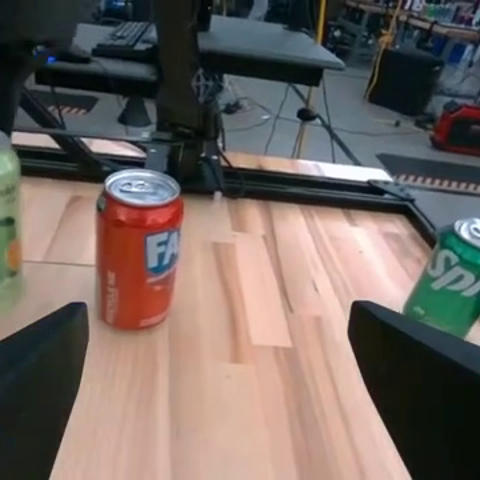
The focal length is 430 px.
Q: Which of the green can at x=472, y=260 or the orange-red can at x=140, y=204 could be slid left, as the camera sees it, without getting any closer to the other?
A: The orange-red can
Q: Numbering the items starting from the image's right edge, which gets number 1, the green can at x=472, y=260 or the orange-red can at x=140, y=204?
A: The green can
